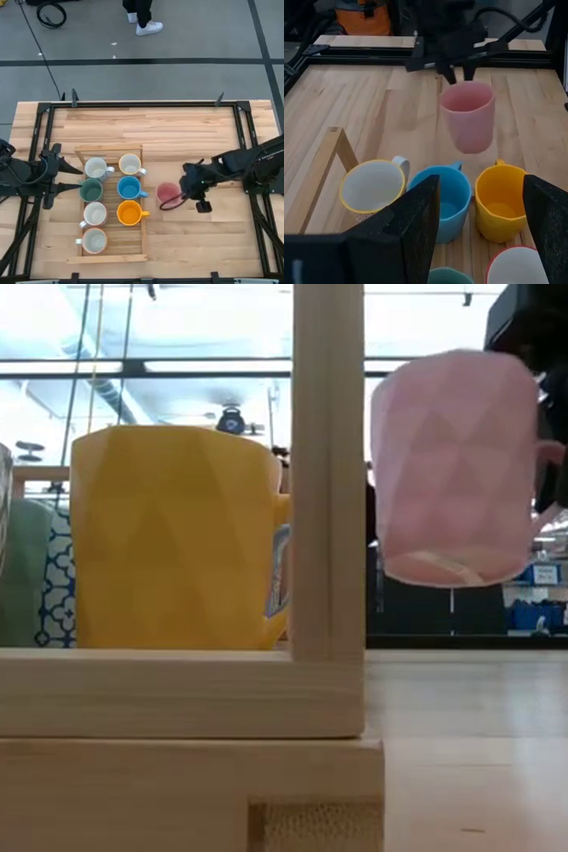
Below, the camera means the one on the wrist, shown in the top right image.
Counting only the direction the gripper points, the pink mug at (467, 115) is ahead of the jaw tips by 290mm.
